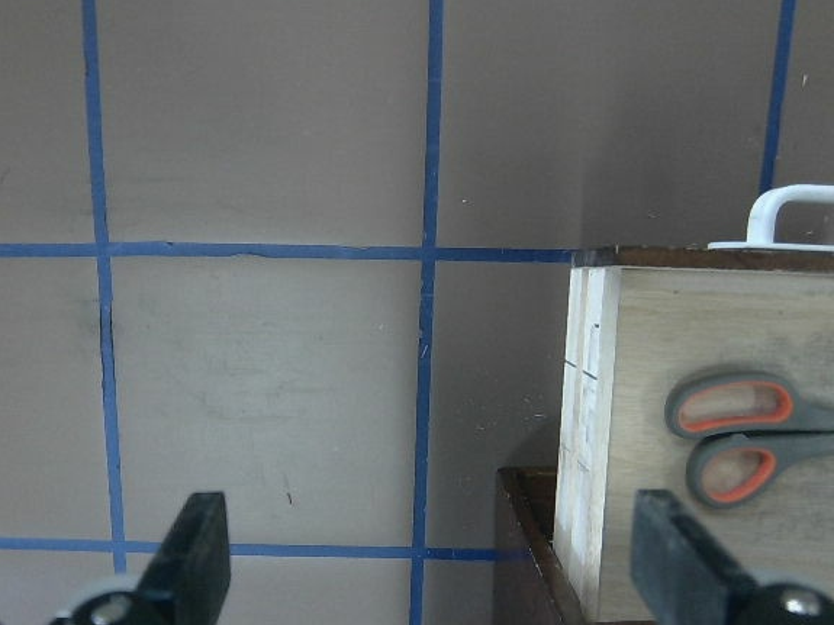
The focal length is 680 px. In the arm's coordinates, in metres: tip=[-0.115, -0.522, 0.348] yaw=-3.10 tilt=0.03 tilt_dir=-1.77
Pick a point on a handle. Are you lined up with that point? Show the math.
Handle: pixel (762, 225)
Where the gripper would land: (404, 304)
Error right in the image ≈ 0.226 m
Error up in the image ≈ 0.056 m
Image right, in the arm's axes = (cos(yaw), sin(yaw)) = (cos(-3.10), sin(-3.10)) = (-0.999, -0.042)
Image up, in the arm's axes = (-sin(yaw), cos(yaw)) = (0.042, -0.999)
Move = error right × image right + error up × image up = 0.226 × (-0.999, -0.042) + 0.056 × (0.042, -0.999) = (-0.223, -0.065) m
Goal = tip + move = (-0.115, -0.522) + (-0.223, -0.065) = (-0.338, -0.587) m
Distance to move = √((-0.223)² + (-0.065)²) = 0.232 m
Lined up (within 0.02 m)? 0.232 ≥ 0.02, so no
